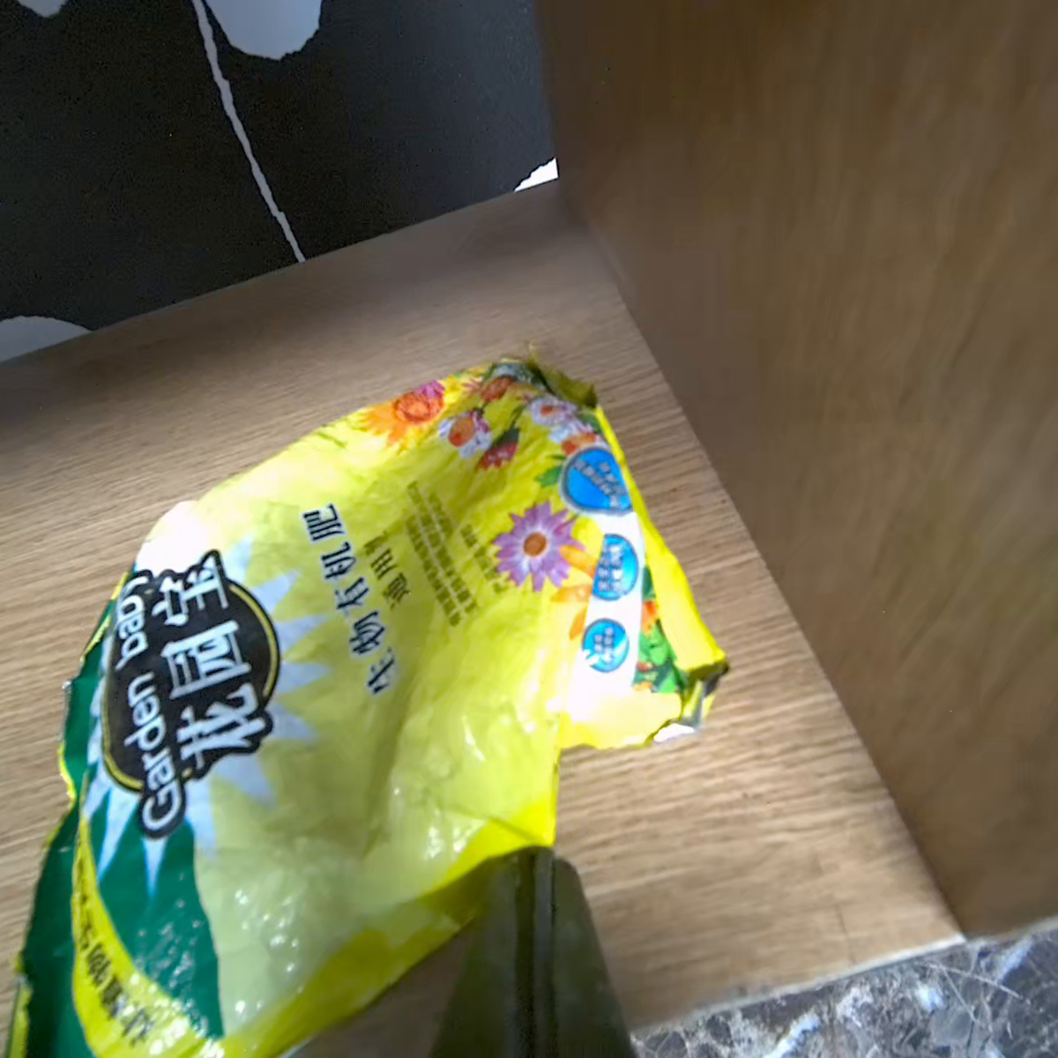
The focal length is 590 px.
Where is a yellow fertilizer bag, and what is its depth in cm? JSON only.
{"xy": [411, 611], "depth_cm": 10.3}
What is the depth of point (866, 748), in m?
0.10
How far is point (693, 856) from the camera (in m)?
0.10
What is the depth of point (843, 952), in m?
0.09
